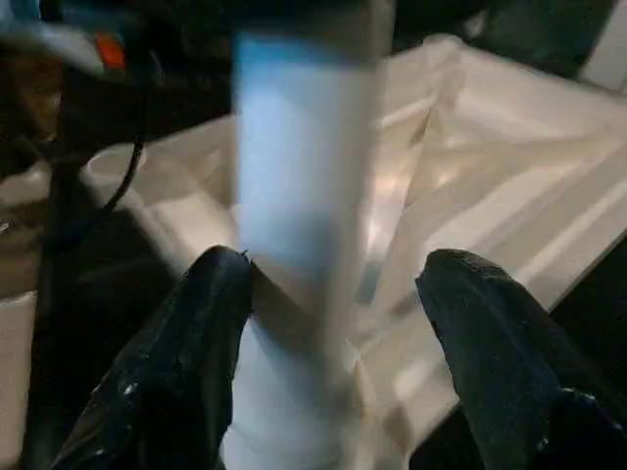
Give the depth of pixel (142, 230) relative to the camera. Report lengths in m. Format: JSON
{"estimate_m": 0.324}
